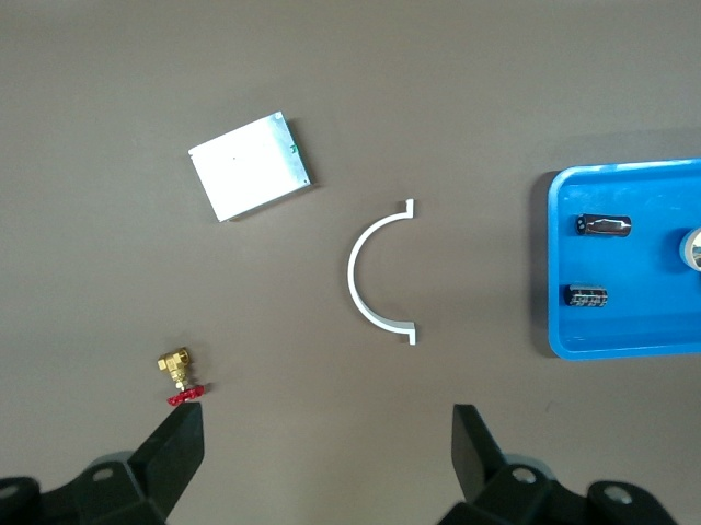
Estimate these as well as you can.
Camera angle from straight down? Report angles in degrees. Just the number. 7
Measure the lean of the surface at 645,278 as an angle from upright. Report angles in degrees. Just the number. 89
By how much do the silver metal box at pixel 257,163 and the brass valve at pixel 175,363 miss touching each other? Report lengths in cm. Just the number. 20
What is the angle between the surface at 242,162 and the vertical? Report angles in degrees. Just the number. 89
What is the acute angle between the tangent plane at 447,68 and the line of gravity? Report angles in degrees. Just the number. 90
